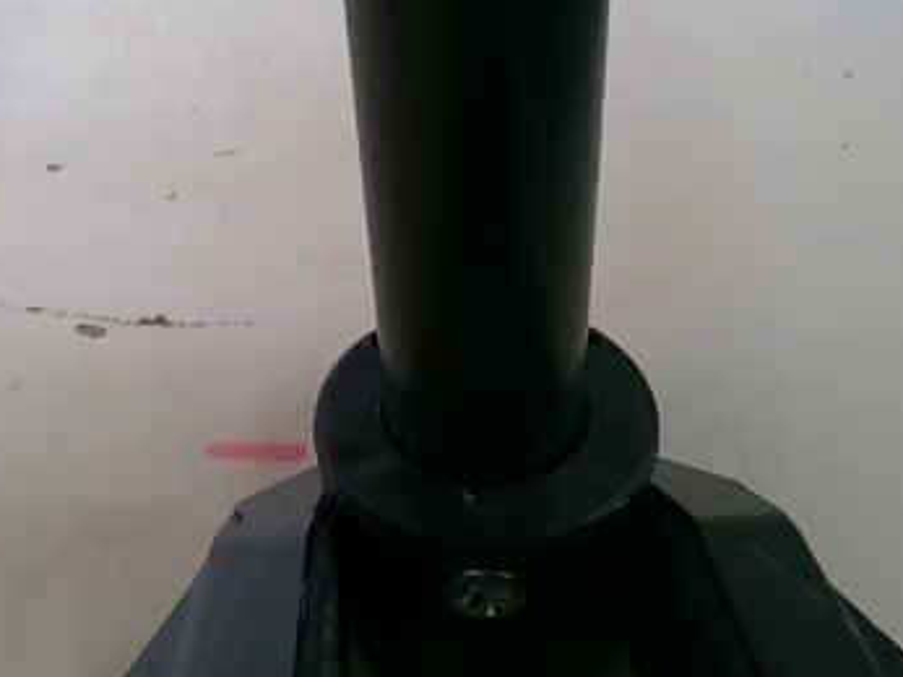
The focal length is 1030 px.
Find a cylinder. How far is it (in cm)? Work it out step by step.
Location: (446, 136)
Opposite edges: (360, 124), (599, 124)
Apparent size = 599 - 360 = 239 px
Actual size ≈ 1.5 cm
Distance = focal length · actual size / apparent size = 1030 · 1.5 / 239 = 6.5 cm
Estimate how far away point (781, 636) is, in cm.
6.7
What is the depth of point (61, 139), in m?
0.17
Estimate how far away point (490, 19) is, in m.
0.06
